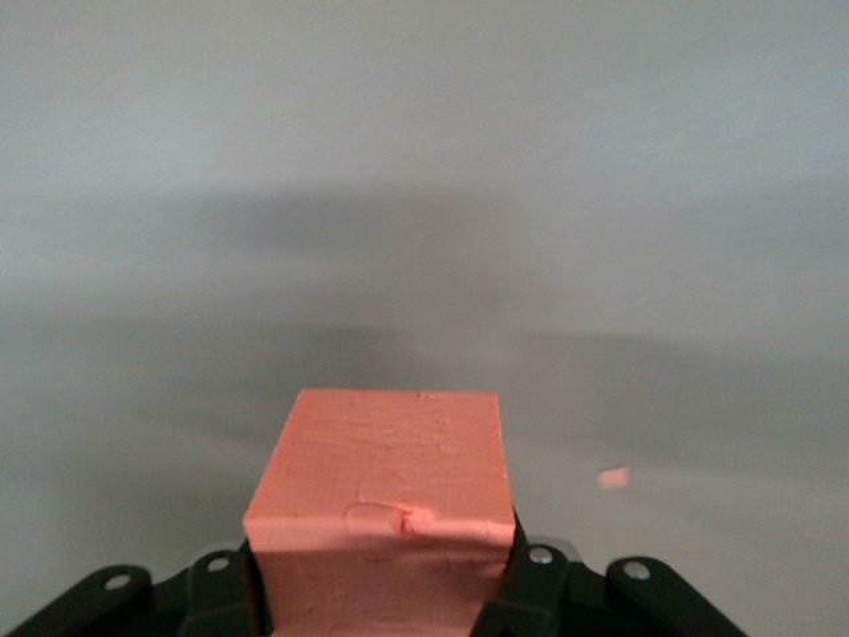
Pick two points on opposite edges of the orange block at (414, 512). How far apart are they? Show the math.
True size ≈ 6.1 cm
Endpoints: (247, 512), (512, 512)
Size in the image = 512 − 247 = 265 px
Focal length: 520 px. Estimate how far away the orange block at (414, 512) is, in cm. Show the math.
Distance = focal length × true size ÷ size in the image = 520 × 6.1 ÷ 265 = 12.0 cm
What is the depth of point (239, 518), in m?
0.34
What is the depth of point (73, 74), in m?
0.28
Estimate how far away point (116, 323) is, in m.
0.31
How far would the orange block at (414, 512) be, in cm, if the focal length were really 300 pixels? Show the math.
Distance = focal length × true size ÷ size in the image = 300 × 6.1 ÷ 265 = 6.9 cm
